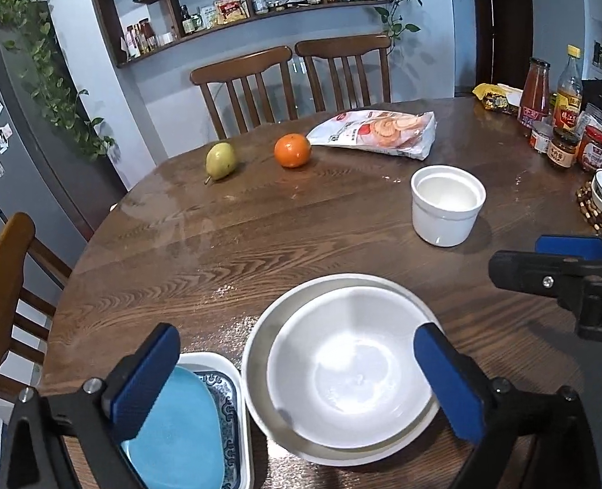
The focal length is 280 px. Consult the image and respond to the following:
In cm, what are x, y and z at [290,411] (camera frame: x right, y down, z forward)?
(-0.7, 11.1, 16.4)

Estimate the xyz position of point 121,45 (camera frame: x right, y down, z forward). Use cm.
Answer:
(-80.4, -89.5, 82.6)

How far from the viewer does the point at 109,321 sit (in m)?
0.298

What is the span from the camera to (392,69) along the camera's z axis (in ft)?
4.060

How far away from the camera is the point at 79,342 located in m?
0.278

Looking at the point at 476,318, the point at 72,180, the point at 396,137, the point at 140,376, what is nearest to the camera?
the point at 140,376

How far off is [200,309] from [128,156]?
1.262 m

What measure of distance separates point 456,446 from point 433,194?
27.1 cm

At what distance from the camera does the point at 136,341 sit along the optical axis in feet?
0.891

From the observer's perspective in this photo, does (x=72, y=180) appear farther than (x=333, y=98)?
No

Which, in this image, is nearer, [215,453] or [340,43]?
[215,453]

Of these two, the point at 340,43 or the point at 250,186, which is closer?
the point at 250,186

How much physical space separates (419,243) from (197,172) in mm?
430

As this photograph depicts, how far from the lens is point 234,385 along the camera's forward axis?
21.3 cm

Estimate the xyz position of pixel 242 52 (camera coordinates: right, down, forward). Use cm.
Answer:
(-27.8, -91.4, 108.7)

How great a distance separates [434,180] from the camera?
0.298 meters

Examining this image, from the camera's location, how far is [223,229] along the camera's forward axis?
379 mm

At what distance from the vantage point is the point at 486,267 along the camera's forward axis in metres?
0.258

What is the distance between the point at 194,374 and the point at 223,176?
353mm

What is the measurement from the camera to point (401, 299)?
0.187 m

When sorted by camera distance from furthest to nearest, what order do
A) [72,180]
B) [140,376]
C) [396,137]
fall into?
1. [72,180]
2. [396,137]
3. [140,376]

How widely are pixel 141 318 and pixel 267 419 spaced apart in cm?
22.3

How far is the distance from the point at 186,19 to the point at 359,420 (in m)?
1.367
